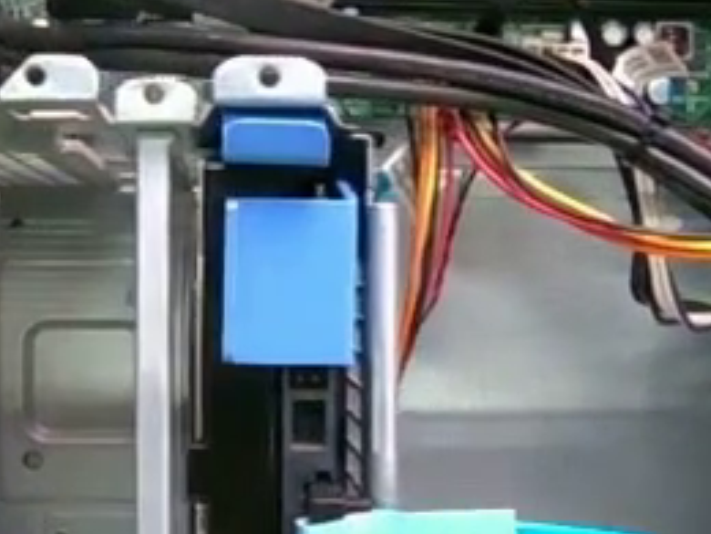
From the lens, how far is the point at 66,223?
31.4cm

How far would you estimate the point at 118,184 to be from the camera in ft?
0.963

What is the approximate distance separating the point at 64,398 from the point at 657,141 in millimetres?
180

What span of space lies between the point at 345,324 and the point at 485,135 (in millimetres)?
102

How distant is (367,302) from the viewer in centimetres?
18.0

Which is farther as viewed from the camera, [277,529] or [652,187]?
[652,187]

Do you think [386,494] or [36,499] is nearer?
[386,494]

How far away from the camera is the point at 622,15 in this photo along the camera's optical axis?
316 mm

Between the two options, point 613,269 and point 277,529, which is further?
point 613,269

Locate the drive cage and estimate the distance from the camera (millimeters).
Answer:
(66, 417), 314 millimeters

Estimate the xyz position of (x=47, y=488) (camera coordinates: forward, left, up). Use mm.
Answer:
(312, 91, -65)

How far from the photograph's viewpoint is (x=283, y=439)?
175 mm

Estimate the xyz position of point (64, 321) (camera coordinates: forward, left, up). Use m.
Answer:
(0.315, 0.086, -0.016)

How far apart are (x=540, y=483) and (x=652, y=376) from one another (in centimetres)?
4.8

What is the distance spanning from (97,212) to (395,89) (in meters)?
0.113

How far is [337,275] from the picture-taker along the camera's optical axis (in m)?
0.171

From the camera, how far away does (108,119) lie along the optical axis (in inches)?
6.93

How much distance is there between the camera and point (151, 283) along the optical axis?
0.557 feet
